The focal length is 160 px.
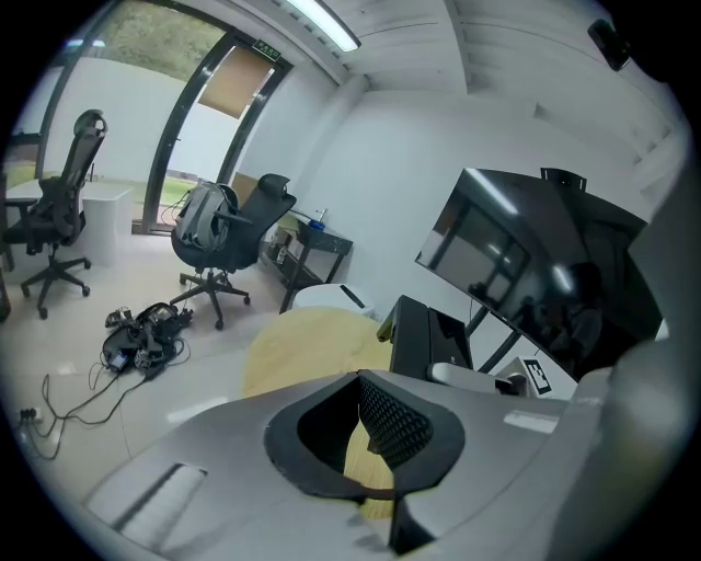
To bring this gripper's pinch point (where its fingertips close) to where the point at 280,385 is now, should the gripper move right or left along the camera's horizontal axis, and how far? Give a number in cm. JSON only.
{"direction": "left", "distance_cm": 13.1}

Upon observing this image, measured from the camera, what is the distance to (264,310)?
1.279 metres

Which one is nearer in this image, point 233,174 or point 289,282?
point 289,282

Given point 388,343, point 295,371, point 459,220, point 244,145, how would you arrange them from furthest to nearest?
point 244,145 > point 459,220 > point 388,343 > point 295,371

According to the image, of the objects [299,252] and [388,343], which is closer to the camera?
[388,343]

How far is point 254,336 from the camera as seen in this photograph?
1.006 meters

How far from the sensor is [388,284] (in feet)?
4.099

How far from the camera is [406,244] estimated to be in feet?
3.809

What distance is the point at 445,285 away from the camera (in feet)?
3.335

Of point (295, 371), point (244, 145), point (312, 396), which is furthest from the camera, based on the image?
point (244, 145)

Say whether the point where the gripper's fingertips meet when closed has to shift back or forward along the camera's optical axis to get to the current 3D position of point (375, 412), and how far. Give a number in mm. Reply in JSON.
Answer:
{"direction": "back", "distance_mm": 28}

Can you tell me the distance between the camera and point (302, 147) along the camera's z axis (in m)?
1.537

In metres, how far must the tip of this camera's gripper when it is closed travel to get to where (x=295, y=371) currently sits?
0.242

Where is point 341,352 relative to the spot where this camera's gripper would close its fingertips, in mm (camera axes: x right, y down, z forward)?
(-36, 127, 285)

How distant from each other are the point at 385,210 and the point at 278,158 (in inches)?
54.44

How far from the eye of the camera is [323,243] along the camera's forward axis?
1193 mm

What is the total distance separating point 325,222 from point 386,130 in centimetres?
107.7

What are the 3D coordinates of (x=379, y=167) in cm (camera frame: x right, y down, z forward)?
(23.7, -99.4, 125.9)

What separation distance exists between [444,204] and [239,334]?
1.660 m

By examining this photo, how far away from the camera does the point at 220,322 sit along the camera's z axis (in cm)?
89.3

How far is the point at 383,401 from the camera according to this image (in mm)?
76

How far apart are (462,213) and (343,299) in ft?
2.968

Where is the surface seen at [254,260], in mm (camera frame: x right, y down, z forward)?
(-682, -145, 1048)

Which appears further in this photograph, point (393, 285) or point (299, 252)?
point (299, 252)

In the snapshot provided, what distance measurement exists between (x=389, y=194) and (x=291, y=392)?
141.5 centimetres

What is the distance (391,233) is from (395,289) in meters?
0.431

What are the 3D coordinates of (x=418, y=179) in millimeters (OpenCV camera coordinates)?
(507, -776, 1088)
